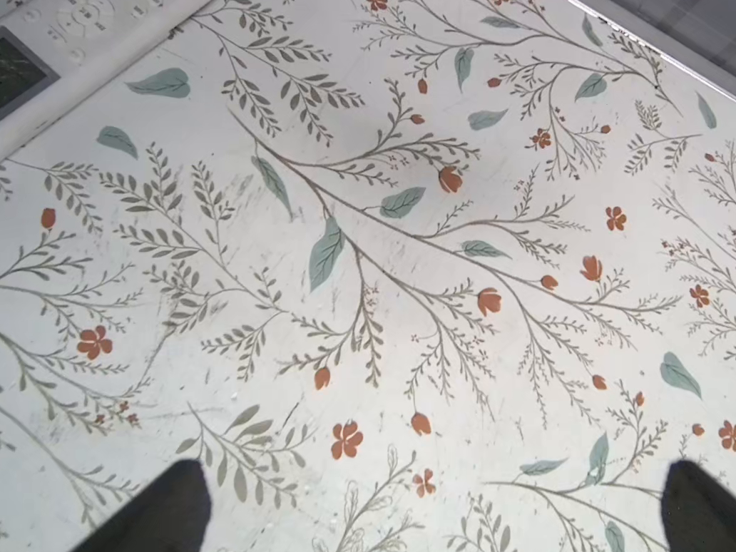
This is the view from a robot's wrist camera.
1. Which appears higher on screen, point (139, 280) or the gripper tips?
point (139, 280)
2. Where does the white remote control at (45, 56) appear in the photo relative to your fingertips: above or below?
above
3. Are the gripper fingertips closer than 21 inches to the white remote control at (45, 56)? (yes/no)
yes
